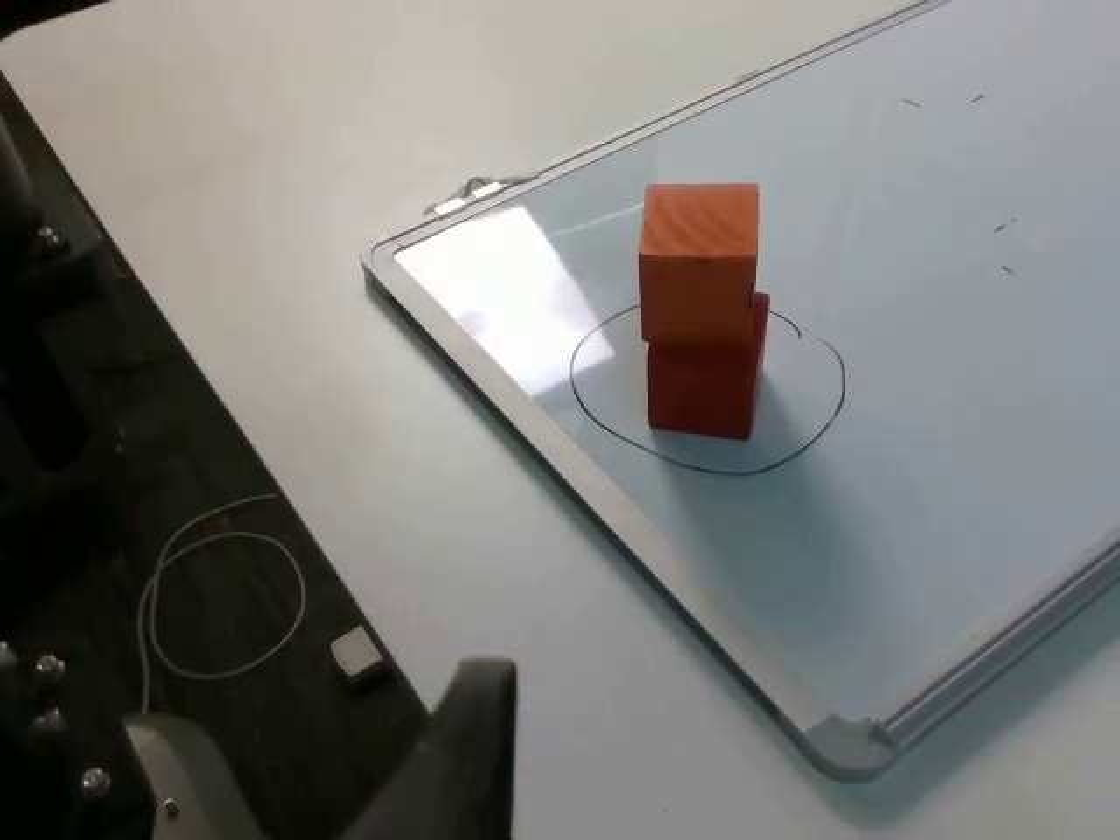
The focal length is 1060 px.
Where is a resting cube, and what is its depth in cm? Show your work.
Location: (697, 252)
Edge pixels: (697, 342), (700, 183)
Size in the image = √((700 − 697)² + (342 − 183)²) = 159 px
Real size ≈ 6.9 cm
Depth = focal length × real size / size in the image = 1060 × 6.9 / 159 = 46.0 cm
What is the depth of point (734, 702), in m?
0.421
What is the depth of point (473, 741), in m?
0.094
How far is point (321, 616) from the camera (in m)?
1.412
